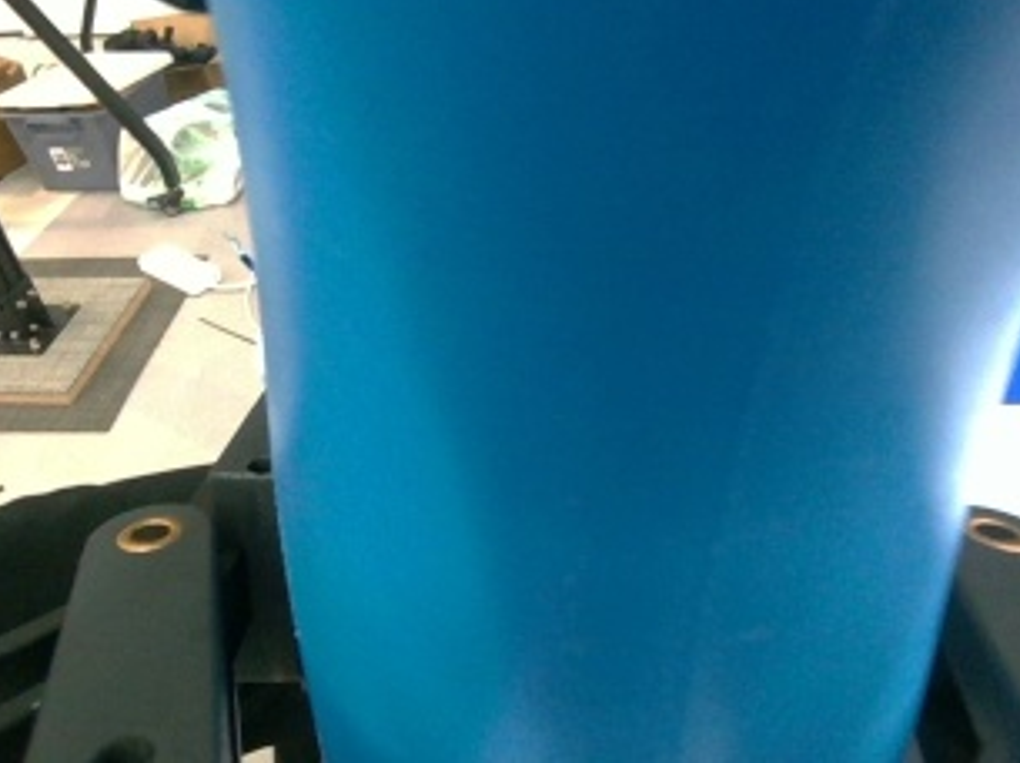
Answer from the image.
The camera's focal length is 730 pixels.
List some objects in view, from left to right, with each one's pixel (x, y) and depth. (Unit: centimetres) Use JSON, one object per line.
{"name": "gray storage bin", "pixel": [71, 148], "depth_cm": 237.8}
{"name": "white power adapter", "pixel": [175, 266], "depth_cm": 195.7}
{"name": "white plastic bag", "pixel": [198, 132], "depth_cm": 236.6}

